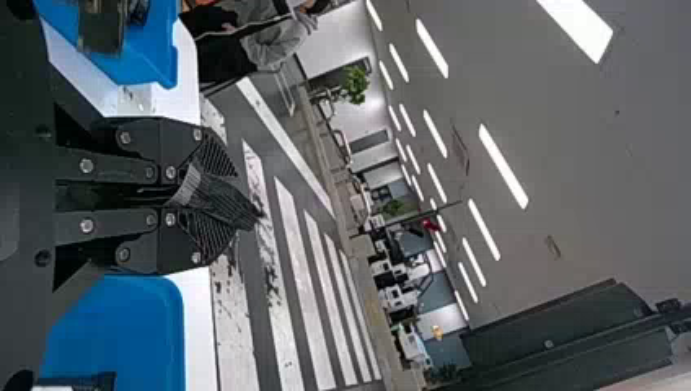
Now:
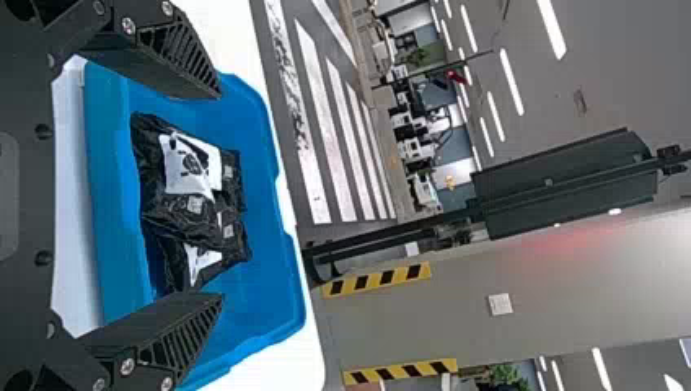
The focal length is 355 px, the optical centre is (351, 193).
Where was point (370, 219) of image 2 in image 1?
[352, 383]
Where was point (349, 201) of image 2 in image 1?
[327, 363]
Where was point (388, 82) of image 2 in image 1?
[366, 231]
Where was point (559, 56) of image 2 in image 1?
[523, 205]
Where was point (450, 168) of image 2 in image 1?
[435, 315]
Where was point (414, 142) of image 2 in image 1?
[395, 290]
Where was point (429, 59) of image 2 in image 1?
[403, 209]
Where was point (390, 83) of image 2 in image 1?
[368, 232]
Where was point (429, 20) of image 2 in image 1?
[400, 175]
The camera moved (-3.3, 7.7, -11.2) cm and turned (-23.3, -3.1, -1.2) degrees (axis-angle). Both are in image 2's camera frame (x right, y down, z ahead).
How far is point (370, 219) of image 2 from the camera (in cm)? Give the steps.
Same point in image 1: (352, 383)
Lens distortion: small
Without the rotation = (352, 383) rotated by (23.3, 3.1, 1.2) degrees = (368, 223)
Parallax in y = 223 - 219 = 4 px, too small to triangulate
Depth by eye ≈ 470.0 cm
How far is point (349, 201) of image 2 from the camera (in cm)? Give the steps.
Same point in image 1: (327, 363)
Lens distortion: small
Without the rotation = (327, 363) rotated by (23.3, 3.1, 1.2) degrees = (346, 207)
Parallax in y = 207 - 201 = 6 px, too small to triangulate
Depth by eye ≈ 392.5 cm
